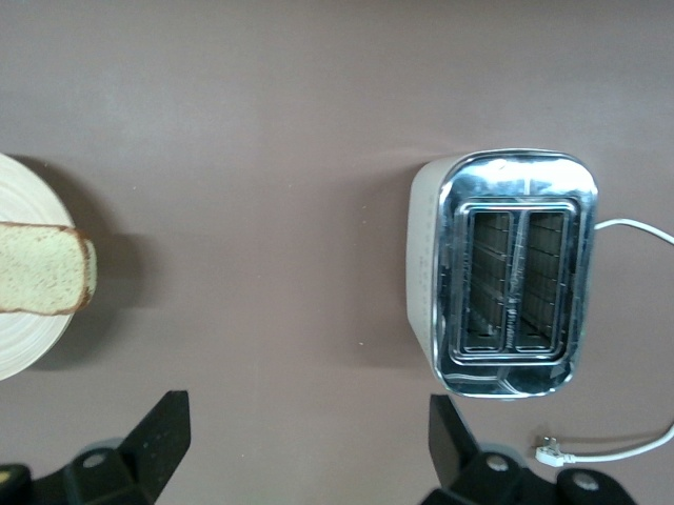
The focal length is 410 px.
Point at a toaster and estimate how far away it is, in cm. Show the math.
Location: (516, 275)
Endpoints: (492, 396), (505, 151)
Span in pixels = sqrt((505 - 492)**2 + (396 - 151)**2) = 245 px
Actual span ~ 24.4 cm
Distance = focal length * actual span / span in pixels = 410 * 24.4 / 245 = 40.8 cm
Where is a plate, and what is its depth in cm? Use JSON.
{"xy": [22, 337], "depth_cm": 56.7}
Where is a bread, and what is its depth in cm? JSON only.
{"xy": [41, 268], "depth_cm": 53.5}
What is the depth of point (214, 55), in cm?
52.3
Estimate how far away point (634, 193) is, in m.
0.556
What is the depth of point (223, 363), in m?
0.600
